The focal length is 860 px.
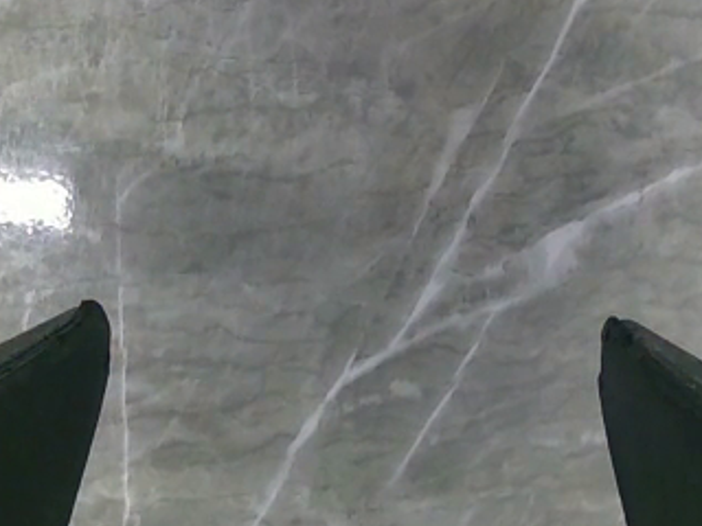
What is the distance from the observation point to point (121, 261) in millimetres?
211

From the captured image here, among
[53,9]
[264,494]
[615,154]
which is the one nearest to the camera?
[53,9]

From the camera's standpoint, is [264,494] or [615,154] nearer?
[615,154]

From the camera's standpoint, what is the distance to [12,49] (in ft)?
0.625

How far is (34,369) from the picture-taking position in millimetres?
122

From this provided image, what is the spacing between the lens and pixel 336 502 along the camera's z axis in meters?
0.245

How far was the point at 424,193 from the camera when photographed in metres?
0.216

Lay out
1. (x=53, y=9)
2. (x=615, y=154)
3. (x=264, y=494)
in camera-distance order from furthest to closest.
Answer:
1. (x=264, y=494)
2. (x=615, y=154)
3. (x=53, y=9)

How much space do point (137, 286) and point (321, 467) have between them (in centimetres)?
7.3

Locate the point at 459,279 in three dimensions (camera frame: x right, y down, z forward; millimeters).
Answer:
(29, 4, 226)

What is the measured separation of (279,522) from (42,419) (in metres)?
0.132

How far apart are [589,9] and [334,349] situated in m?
0.107

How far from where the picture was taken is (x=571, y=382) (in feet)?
0.794

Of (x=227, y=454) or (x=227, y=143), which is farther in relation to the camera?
(x=227, y=454)

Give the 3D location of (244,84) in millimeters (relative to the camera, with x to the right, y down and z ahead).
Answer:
(-25, -42, 200)

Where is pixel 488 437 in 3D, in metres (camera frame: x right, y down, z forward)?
(0.039, 0.049, 0.244)

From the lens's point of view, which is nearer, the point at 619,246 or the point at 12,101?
the point at 12,101

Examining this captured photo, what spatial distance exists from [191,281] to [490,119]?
84 millimetres

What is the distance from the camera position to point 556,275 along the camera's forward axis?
230mm

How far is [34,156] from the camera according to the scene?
0.199m

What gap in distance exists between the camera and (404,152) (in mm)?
211

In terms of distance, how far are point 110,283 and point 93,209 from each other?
0.019 m

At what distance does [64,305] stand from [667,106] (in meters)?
0.160
